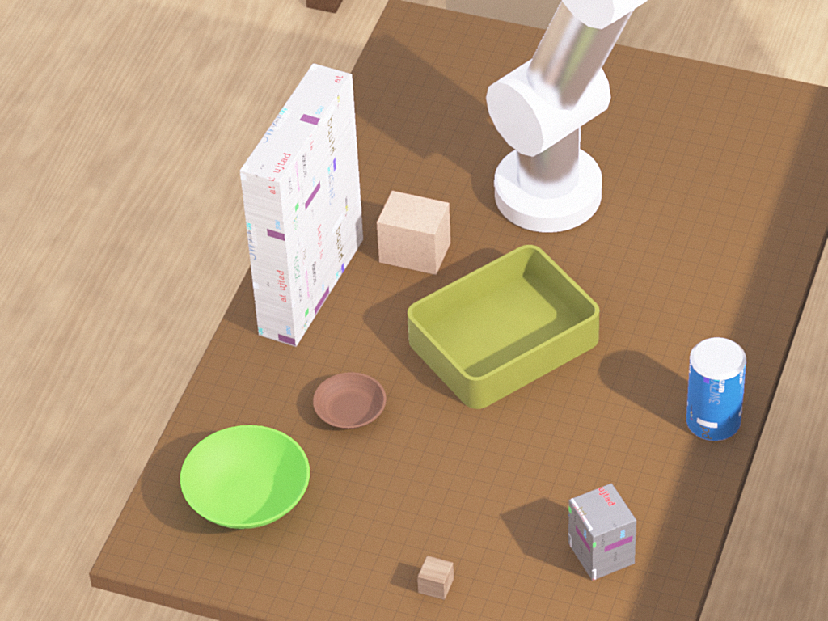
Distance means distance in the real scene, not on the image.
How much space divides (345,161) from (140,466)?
0.88 m

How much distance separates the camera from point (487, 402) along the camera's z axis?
3387mm

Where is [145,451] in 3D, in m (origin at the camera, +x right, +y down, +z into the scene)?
(-0.404, 0.213, 4.161)

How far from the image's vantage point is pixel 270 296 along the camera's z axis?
3417mm

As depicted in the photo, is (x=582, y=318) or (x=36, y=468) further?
(x=36, y=468)

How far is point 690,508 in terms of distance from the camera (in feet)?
10.74

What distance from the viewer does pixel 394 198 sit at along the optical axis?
11.594 ft

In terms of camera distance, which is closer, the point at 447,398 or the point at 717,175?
the point at 447,398

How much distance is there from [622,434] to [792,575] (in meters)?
0.71

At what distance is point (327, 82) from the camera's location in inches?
132.51

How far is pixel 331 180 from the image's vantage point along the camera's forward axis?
341.5cm

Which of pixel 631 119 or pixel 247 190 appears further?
pixel 631 119

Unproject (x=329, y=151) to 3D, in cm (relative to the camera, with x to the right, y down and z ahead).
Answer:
(-10.4, -19.5, 338.0)

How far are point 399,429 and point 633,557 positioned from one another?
0.35m

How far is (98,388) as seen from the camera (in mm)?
4249

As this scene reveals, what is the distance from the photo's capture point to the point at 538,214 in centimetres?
356.5

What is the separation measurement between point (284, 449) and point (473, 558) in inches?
10.71
